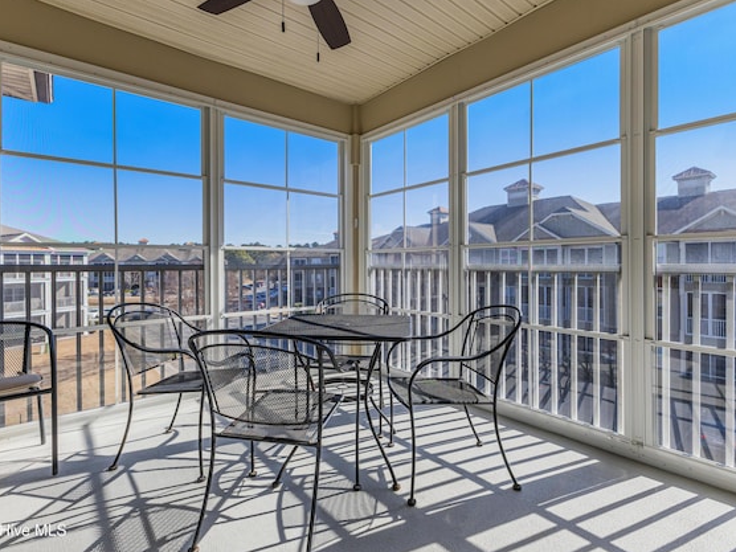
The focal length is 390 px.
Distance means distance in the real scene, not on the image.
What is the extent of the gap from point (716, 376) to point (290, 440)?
2.27m

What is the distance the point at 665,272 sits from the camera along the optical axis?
2235mm

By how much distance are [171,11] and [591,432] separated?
4.04m

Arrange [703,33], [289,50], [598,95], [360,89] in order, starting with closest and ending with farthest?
1. [703,33]
2. [598,95]
3. [289,50]
4. [360,89]

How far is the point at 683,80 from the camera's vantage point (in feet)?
7.08

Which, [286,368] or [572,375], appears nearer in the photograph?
[286,368]

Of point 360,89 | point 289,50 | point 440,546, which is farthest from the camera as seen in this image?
point 360,89

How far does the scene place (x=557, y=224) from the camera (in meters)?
2.69

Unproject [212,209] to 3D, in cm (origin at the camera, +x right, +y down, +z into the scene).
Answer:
(-138, -59, 344)

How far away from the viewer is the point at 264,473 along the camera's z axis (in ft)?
7.29

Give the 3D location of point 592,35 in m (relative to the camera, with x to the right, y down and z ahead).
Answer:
(1.43, -1.54, 2.46)

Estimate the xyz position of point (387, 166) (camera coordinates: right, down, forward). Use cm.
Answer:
(20, -117, 414)

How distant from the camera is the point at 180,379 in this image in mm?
2458

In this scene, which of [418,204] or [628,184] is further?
[418,204]

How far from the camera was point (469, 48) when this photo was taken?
126 inches

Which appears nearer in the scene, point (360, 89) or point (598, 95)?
point (598, 95)

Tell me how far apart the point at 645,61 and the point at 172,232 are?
3528 millimetres

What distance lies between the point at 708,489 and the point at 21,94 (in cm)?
483

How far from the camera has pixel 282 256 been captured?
12.9 feet

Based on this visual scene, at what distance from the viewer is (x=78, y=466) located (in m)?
2.28

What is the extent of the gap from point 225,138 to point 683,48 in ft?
11.0

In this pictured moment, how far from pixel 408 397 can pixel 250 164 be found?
9.01 ft

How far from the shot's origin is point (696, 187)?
2108 mm
